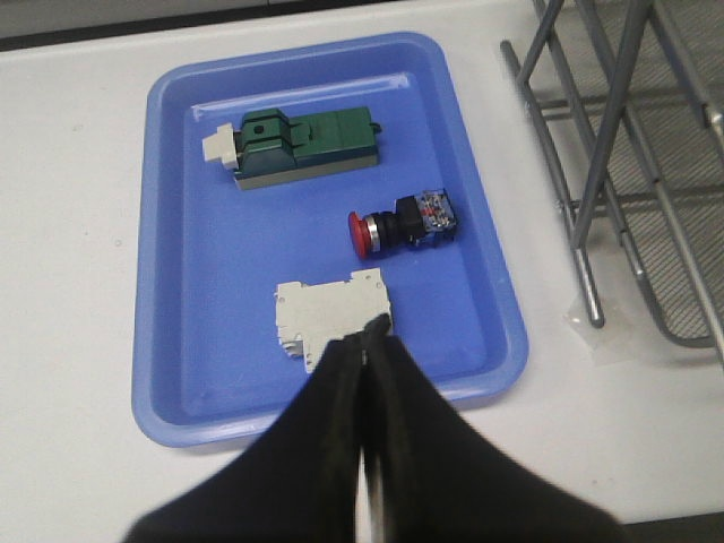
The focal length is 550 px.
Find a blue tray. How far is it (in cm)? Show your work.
Location: (215, 378)
Edge pixels: (138, 263), (485, 205)
Size in the image = √((485 − 138)² + (263 − 205)²) = 352 px
Physical size ≈ 25.8 cm
Depth = focal length × physical size / size in the image = 550 × 25.8 / 352 = 40.3 cm
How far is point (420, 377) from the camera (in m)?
0.098
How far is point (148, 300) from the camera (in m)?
0.397
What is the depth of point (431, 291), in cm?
40.7
